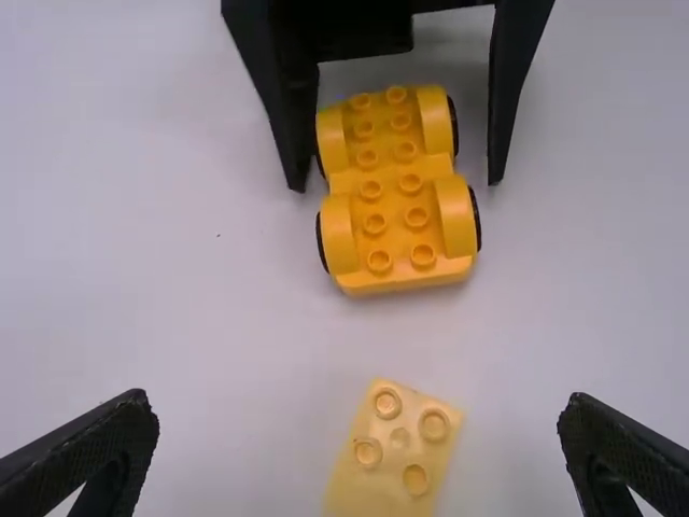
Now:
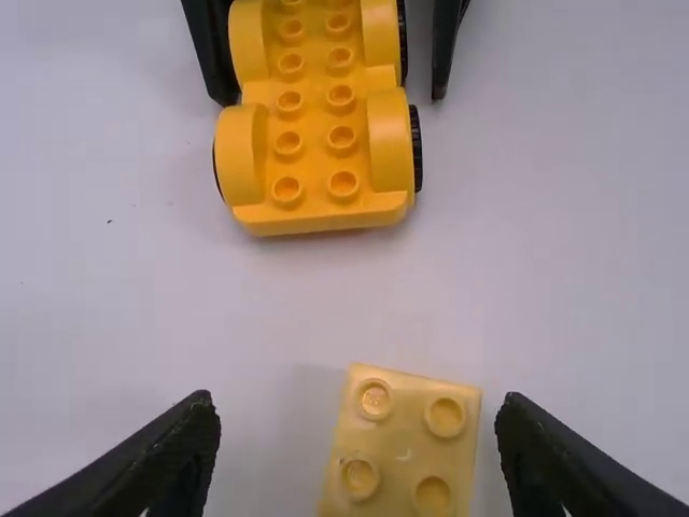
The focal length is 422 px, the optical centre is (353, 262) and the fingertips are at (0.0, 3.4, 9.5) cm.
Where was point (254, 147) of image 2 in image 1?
[352, 228]
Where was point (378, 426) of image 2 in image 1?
[384, 422]
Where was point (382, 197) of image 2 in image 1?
[453, 263]
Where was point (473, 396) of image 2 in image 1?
[458, 413]
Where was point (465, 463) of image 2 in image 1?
[443, 460]
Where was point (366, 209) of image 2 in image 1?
[441, 273]
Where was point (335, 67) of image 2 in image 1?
[403, 158]
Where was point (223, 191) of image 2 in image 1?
[328, 263]
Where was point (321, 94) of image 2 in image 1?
[395, 181]
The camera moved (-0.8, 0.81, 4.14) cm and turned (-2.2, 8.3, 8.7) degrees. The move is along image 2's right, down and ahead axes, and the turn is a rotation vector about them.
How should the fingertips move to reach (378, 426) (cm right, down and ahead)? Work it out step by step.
In image 1: (384, 422)
Lens distortion: small
Corrected for the turn = (384, 422) rotated by (2.2, -8.3, -8.7) degrees = (345, 401)
Shift in x = 345 - 378 = -33 px
Pixels from centre = 345 - 353 = -8 px
Depth = (focal length × move right - pixels from centre × move ahead) / shift = (422 × (-0.8) - (-8) × 4.14) / (-33) = (-337.6 - (-33.12)) / (-33) = -304.48 / (-33) = 9.2 cm
Right of the camera = (x - centre x) × depth / focal length = (378 - 353) × 9.2 / 422 = 0.5 cm
Down from the camera = (y - centre y) × depth / focal length = (426 - 262) × 9.2 / 422 = 3.6 cm
From the fingertips = (right, down, depth) - fingertips = (0.5, 3.6, 9.2) - (0.0, 3.4, 9.5) = (0.5, 0.2, -0.3) cm
Would closing now pinch that exact spot? yes
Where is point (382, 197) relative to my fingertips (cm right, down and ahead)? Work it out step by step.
In image 1: (453, 263)
Lens distortion: small
Corrected for the turn = (453, 263) rotated by (2.2, -8.3, -8.7) degrees = (388, 237)
Shift in y = 237 - 197 = 40 px
Pixels from centre = 237 - 262 = -25 px
Depth = (focal length × move down - pixels from centre × move ahead) / shift = (422 × 0.81 - (-25) × 4.14) / 40 = (341.82 - (-103.5)) / 40 = 445.32 / 40 = 11.1 cm
Right of the camera = (x - centre x) × depth / focal length = (382 - 353) × 11.1 / 422 = 0.8 cm
Down from the camera = (y - centre y) × depth / focal length = (197 - 262) × 11.1 / 422 = -1.7 cm
From the fingertips = (right, down, depth) - fingertips = (0.8, -1.7, 11.1) - (0.0, 3.4, 9.5) = (0.8, -5.1, 1.6) cm
Would closing now pinch that exact spot? no
